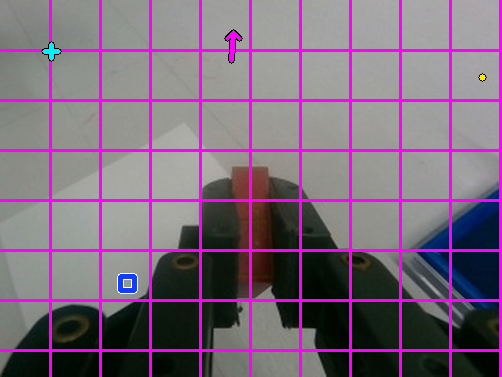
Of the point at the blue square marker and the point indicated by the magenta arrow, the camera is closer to the point at the blue square marker.
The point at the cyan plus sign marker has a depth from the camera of 12.3 in.
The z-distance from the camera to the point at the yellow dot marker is 11.0 in.
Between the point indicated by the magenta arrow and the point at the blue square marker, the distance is 9.6 in.
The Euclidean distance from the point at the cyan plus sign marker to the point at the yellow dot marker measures 14.8 in.
